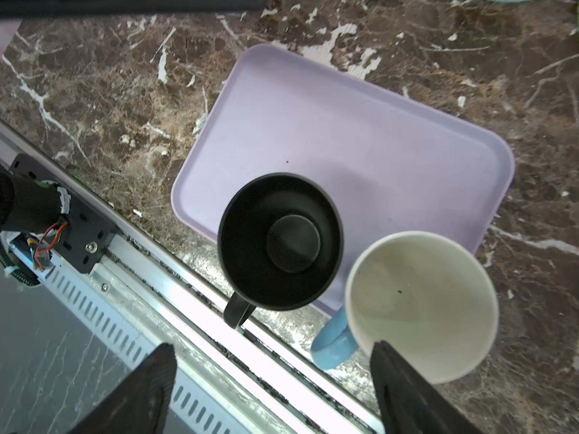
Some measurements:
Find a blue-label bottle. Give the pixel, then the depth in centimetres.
Not in frame
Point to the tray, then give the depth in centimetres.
(x=359, y=123), 27 centimeters
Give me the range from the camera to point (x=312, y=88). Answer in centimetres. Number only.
29
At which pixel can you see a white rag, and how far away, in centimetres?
No white rag visible
